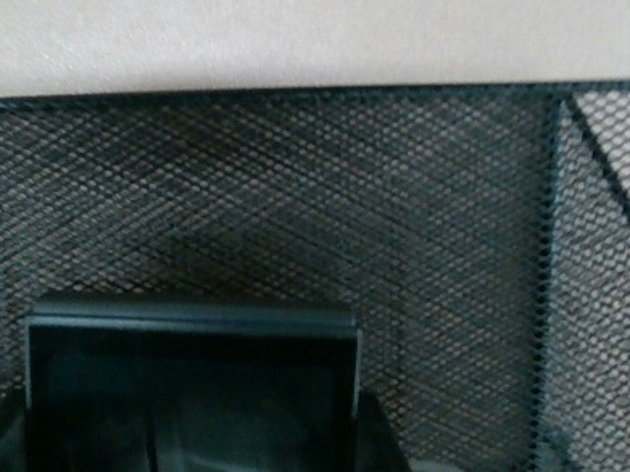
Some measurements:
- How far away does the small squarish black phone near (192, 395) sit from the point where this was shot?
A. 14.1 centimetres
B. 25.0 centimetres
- A
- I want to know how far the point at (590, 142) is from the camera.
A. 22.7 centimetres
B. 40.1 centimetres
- A
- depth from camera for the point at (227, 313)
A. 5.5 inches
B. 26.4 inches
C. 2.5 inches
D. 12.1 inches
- A
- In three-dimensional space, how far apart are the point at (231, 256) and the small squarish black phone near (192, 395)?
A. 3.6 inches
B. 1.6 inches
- A
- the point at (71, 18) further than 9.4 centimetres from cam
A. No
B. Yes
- B
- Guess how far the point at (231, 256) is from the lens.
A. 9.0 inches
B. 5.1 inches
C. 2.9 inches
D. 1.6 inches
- A
